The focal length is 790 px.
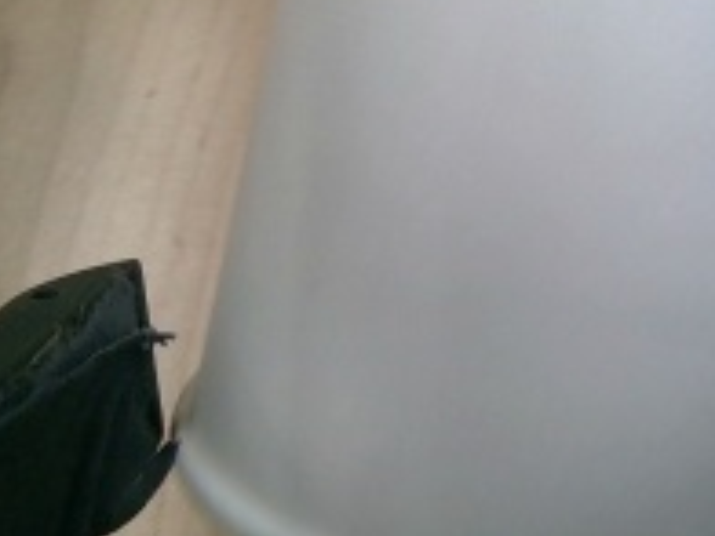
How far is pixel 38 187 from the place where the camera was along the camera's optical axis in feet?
0.609

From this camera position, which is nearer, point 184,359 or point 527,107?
point 527,107

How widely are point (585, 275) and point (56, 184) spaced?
0.151m

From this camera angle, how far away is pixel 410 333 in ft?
0.214

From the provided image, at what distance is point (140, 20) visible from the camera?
203 mm

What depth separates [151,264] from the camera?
181mm

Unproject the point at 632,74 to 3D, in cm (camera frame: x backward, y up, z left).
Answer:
(-6.1, 1.5, -2.2)

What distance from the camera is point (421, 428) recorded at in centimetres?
6.5

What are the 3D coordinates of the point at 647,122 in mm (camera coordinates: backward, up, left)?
(-61, 12, -23)

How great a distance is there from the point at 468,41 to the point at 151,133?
14.2 centimetres

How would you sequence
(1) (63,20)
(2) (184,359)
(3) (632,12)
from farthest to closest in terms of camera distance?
(1) (63,20) → (2) (184,359) → (3) (632,12)

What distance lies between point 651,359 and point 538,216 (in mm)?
15

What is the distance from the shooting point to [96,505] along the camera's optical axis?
75 millimetres

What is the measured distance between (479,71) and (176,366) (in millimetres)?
126

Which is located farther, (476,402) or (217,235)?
(217,235)

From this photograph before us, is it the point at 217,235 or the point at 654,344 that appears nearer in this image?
the point at 654,344

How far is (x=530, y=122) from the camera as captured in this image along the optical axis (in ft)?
0.202

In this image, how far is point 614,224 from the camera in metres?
0.062

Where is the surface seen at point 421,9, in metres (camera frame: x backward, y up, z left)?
(-0.064, 0.021, -0.005)

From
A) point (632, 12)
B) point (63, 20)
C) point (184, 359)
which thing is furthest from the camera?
point (63, 20)

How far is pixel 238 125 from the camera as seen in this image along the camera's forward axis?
195mm
